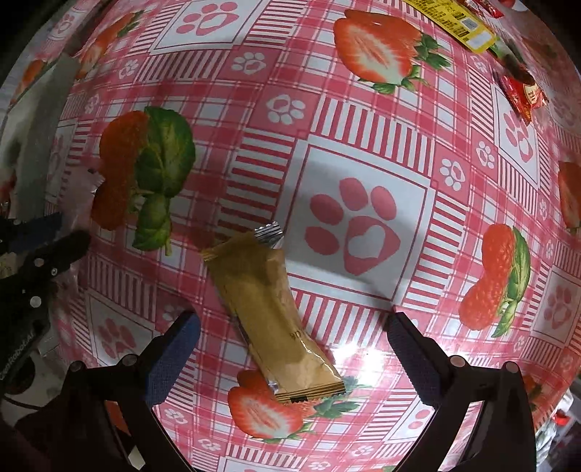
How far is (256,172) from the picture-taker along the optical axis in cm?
12.0

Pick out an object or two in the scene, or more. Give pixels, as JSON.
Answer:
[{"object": "golden bar", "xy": [270, 316]}]

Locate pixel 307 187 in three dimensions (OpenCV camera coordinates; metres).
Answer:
(0.009, -0.034, 0.121)

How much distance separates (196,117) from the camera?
11.2cm

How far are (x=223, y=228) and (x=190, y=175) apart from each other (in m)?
0.039

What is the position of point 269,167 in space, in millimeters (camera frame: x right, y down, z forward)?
(-13, -45, 119)

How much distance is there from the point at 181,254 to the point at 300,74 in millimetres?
135

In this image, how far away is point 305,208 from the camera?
0.123m

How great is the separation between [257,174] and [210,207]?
0.033 meters

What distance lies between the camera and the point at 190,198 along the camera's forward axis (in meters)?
0.122

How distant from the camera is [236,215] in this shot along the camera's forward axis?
0.406 feet

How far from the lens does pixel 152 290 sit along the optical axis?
0.132 m

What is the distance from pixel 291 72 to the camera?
0.355 feet

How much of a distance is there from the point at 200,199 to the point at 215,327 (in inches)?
3.24

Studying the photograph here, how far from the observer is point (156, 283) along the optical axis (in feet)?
0.430
